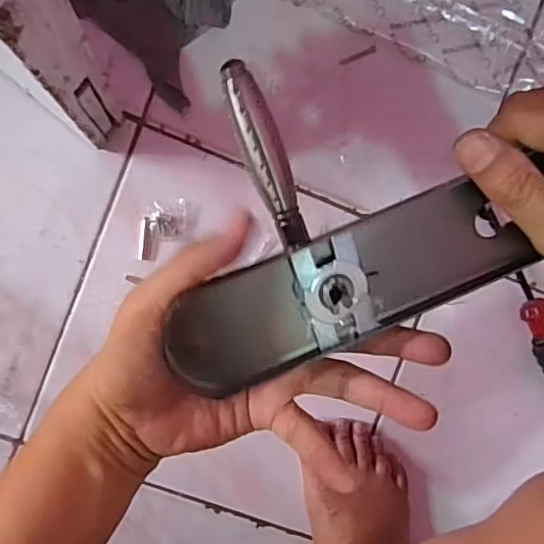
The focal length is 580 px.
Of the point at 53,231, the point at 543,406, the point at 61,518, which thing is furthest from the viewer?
the point at 543,406

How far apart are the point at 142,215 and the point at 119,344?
270 millimetres

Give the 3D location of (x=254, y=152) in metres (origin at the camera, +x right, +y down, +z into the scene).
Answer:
(-0.009, -0.055, 0.274)

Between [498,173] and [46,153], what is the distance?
0.38 metres

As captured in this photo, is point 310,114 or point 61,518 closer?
point 61,518

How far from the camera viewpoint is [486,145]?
9.77 inches

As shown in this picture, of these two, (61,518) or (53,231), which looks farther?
(53,231)

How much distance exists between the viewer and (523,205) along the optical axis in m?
0.25

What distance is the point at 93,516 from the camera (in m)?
0.28

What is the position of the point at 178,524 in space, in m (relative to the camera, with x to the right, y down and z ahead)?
(-0.087, 0.235, 0.522)

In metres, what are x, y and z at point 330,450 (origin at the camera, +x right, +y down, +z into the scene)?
(0.027, 0.082, 0.259)

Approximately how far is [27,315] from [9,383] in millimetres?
62

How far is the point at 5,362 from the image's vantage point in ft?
1.62

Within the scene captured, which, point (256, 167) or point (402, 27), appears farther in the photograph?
point (402, 27)

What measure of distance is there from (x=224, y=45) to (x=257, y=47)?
29mm

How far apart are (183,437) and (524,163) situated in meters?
0.20

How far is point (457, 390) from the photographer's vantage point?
1.834 ft

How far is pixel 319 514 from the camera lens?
0.51m

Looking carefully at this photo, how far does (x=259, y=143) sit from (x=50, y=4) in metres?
0.11

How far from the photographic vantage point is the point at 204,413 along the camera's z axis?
29.1 centimetres

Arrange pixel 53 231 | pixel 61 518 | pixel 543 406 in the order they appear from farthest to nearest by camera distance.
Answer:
1. pixel 543 406
2. pixel 53 231
3. pixel 61 518

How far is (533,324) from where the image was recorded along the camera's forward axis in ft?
1.79

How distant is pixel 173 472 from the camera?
51.7cm
